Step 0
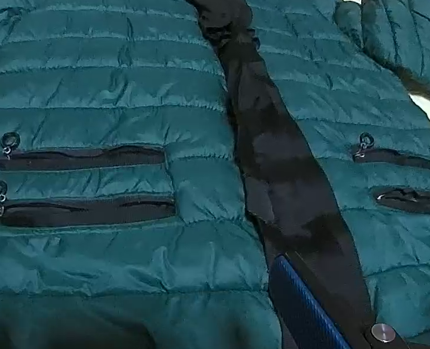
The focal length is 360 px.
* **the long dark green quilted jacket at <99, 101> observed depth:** 24 cm.
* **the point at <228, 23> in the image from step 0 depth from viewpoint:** 34 cm.
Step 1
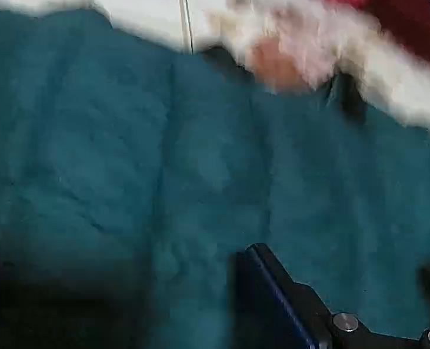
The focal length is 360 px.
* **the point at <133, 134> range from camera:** 13 cm.
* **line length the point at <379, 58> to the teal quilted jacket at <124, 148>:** 58 cm.
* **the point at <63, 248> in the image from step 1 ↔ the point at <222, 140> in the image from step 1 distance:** 8 cm.
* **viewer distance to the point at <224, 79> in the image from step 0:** 29 cm.
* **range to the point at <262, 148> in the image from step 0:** 26 cm.
